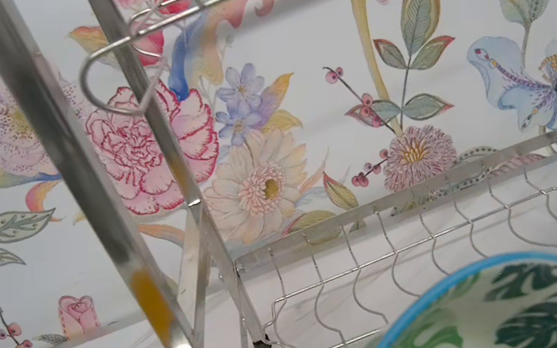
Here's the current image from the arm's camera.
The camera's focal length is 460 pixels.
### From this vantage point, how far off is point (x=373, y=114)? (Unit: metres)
Approx. 0.537m

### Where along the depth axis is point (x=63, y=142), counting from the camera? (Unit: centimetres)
Approx. 17.2cm

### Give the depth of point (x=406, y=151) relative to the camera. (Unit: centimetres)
Approx. 55.3cm

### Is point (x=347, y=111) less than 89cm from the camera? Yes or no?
Yes

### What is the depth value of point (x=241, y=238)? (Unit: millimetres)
Approx. 565mm

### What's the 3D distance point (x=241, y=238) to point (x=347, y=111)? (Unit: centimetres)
Approx. 18.8cm

